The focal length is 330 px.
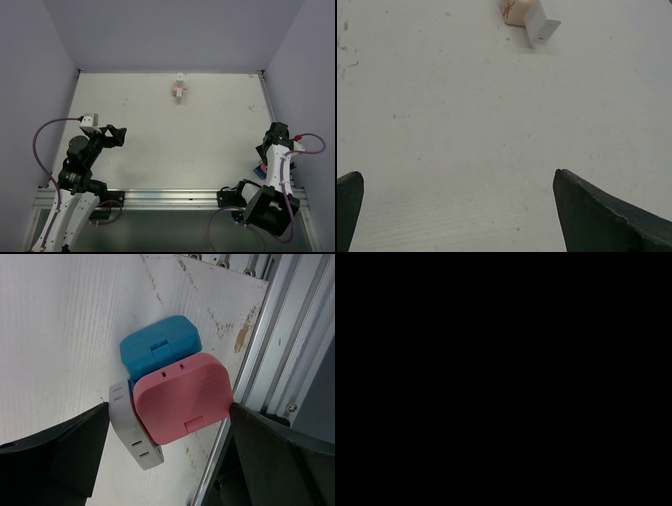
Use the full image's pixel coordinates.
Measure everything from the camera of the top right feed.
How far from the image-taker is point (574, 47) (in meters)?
0.61

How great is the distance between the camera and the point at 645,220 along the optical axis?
9.2 centimetres

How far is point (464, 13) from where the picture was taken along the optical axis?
53.8 centimetres

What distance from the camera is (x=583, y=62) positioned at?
23.63 inches

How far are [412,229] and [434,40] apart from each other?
0.907 ft

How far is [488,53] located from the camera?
51.3 centimetres

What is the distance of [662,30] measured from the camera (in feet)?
2.56

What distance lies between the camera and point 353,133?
36.4 cm

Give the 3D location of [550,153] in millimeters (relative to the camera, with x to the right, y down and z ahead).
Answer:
(64, 39, 467)

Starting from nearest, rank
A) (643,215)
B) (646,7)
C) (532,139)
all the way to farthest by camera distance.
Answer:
1. (643,215)
2. (532,139)
3. (646,7)

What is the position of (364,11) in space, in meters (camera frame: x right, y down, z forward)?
(-0.205, -0.167, 0.455)

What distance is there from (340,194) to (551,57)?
19.63 inches

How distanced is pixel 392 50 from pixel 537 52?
244mm

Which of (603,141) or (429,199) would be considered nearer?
(429,199)

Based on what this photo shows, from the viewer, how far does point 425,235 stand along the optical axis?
34.5 centimetres

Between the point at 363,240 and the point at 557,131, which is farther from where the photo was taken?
the point at 557,131

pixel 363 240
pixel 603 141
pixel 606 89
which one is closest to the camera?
pixel 363 240

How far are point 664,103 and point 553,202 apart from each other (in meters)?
0.34

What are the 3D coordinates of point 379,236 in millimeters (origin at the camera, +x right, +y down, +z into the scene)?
(-129, 113, 325)

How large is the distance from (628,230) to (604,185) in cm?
41.6

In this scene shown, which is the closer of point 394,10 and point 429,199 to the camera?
point 429,199

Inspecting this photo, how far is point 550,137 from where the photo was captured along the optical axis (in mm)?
482

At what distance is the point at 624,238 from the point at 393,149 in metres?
0.33
